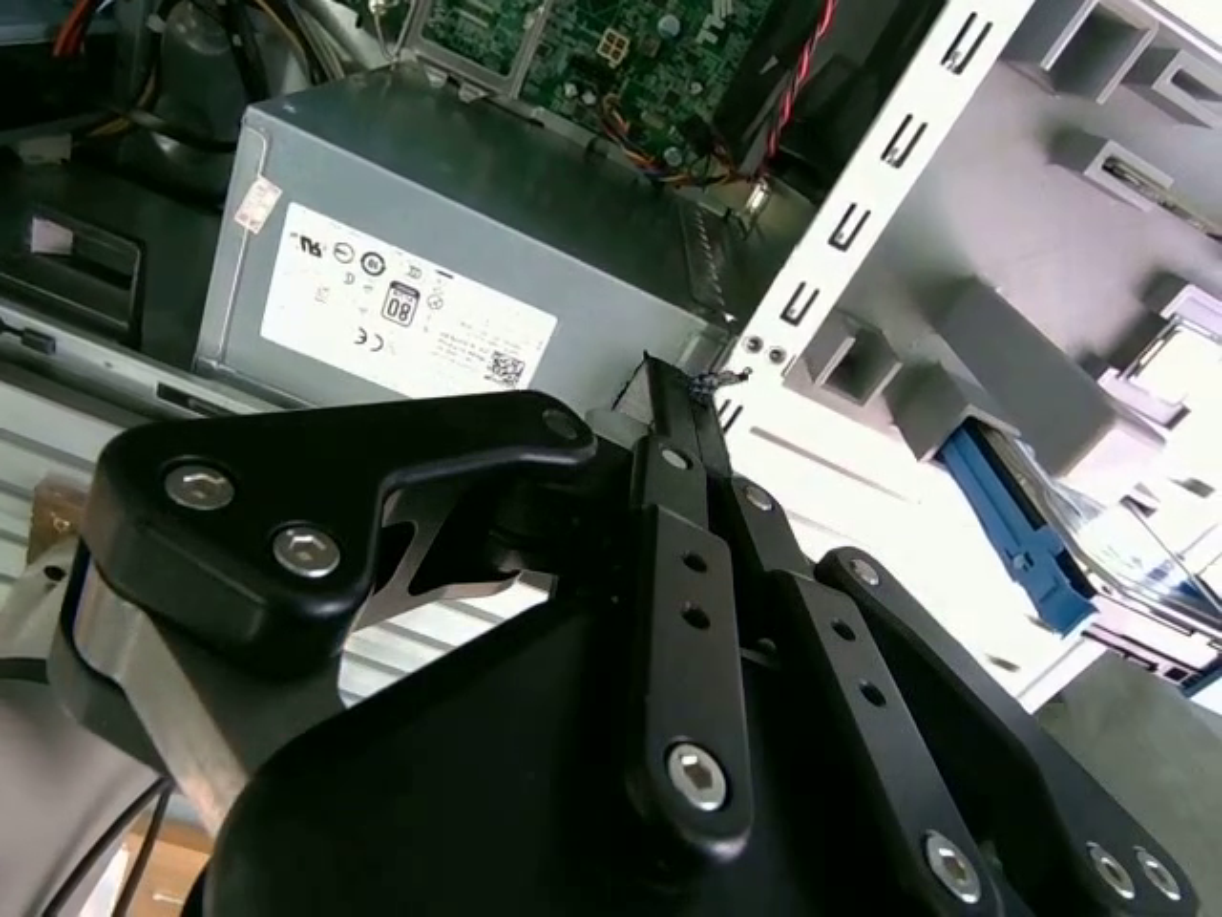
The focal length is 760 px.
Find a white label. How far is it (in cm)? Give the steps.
Location: (358, 304)
Endpoints: (275, 268), (530, 379)
Size in pixels = √((530 − 275)² + (379 − 268)²) = 278 px
Physical size ≈ 7.7 cm
Distance = focal length × physical size ÷ size in pixels = 760 × 7.7 ÷ 278 = 21.1 cm
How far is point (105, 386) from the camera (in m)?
0.219
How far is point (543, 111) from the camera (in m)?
0.315
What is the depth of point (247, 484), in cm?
7.8
